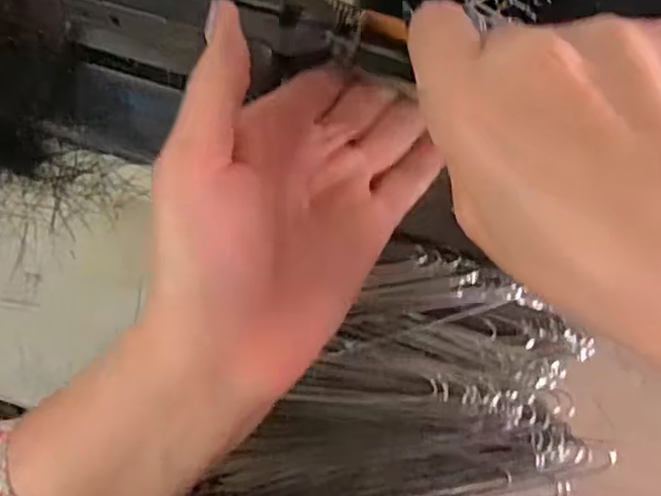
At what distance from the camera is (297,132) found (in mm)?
245

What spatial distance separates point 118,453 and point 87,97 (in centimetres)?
23.6

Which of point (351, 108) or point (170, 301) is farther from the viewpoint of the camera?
point (351, 108)

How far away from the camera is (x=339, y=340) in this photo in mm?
356

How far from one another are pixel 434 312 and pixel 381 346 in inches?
1.31

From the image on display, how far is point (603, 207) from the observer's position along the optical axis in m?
0.17

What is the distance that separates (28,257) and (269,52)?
23.4 centimetres

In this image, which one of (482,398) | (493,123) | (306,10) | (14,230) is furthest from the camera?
(14,230)

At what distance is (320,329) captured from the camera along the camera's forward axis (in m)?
0.24

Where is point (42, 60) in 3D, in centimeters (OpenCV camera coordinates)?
(-17.4, -11.4, 37.7)

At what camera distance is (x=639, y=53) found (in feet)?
0.57

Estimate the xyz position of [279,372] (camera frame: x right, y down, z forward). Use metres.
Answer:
(-0.018, 0.042, 0.231)

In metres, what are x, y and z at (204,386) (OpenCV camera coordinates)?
(-0.042, 0.045, 0.221)

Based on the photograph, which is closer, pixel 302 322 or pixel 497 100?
pixel 497 100

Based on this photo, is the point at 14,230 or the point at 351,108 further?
the point at 14,230

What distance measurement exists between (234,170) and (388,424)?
19.5 cm

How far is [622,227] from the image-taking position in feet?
0.55

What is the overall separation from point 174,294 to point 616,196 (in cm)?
13.2

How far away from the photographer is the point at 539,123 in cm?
16.9

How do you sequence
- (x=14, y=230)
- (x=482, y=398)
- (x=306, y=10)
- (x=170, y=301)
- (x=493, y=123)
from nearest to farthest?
(x=493, y=123), (x=170, y=301), (x=306, y=10), (x=482, y=398), (x=14, y=230)

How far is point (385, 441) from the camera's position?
363mm

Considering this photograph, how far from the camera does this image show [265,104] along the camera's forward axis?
240 mm
